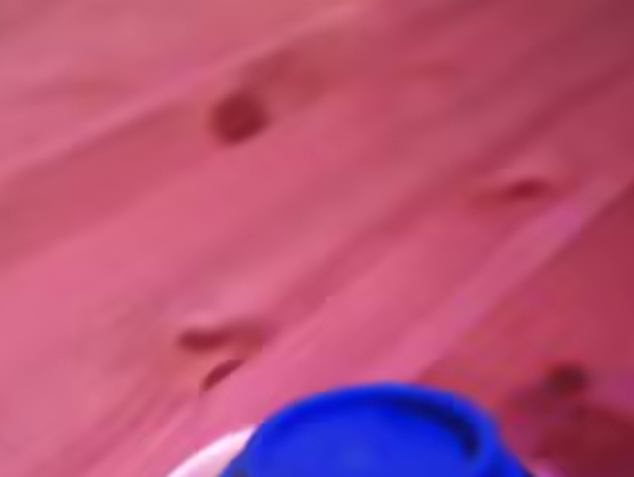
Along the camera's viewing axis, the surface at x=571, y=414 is 30.0 centimeters out.
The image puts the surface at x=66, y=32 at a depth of 46.5 centimeters.
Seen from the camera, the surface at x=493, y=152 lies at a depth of 41.3 centimeters.
